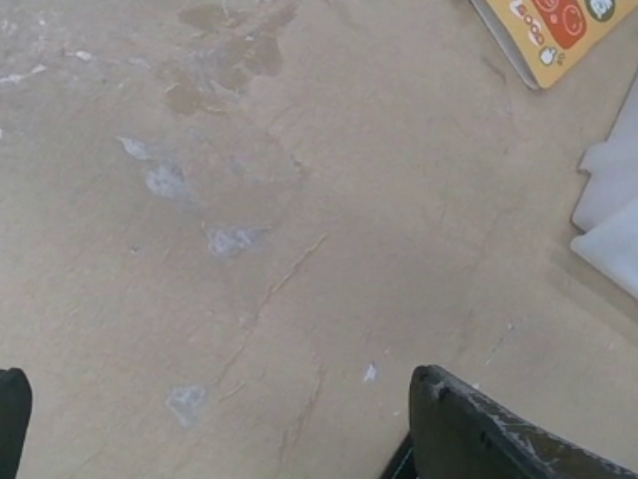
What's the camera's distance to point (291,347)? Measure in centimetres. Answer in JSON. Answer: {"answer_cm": 31.2}
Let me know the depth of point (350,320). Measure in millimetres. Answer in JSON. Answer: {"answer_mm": 325}
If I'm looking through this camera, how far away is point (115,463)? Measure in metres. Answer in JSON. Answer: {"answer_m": 0.277}
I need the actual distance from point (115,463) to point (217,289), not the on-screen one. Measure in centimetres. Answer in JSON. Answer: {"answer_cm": 8.1}
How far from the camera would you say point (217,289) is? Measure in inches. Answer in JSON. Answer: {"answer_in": 11.9}
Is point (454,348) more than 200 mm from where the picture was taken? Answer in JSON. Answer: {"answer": true}
